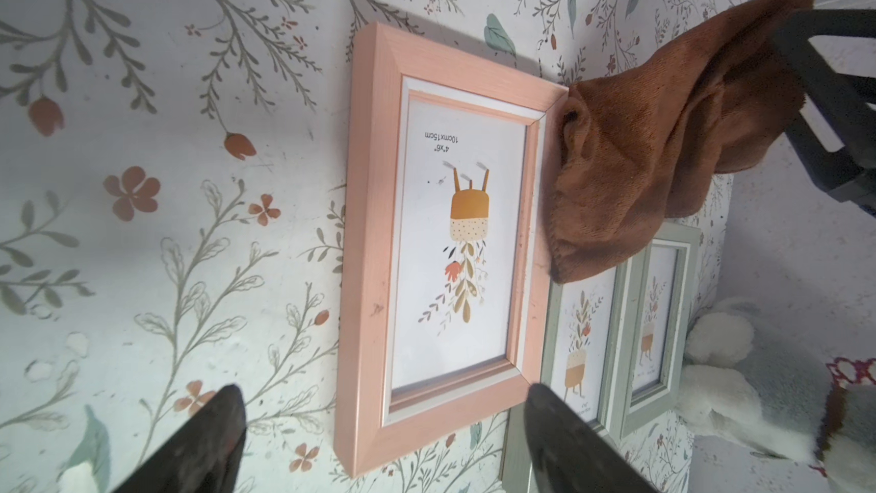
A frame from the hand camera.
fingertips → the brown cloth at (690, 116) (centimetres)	26.3
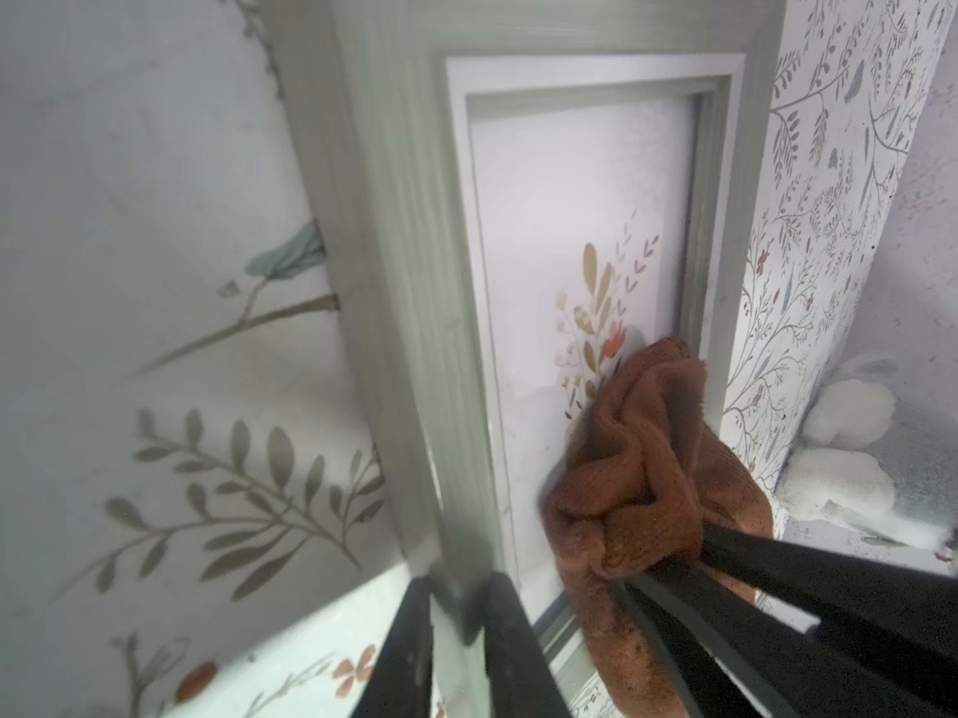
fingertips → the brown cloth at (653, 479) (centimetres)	6.3
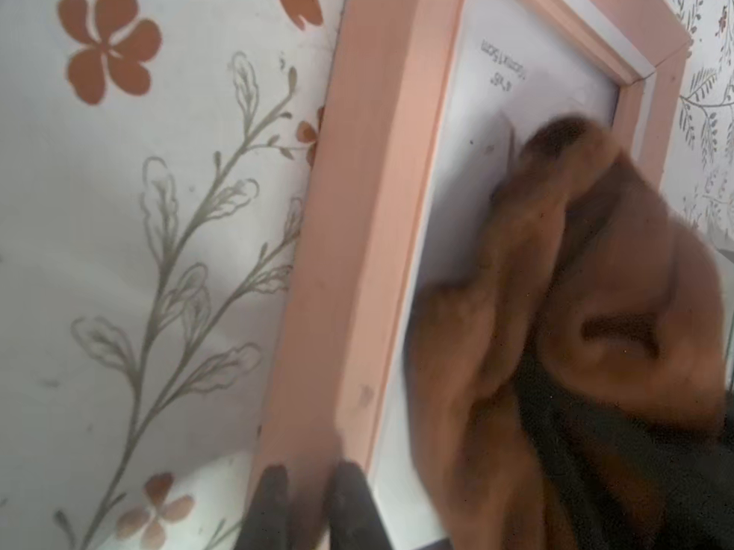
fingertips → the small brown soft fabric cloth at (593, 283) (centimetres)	7.5
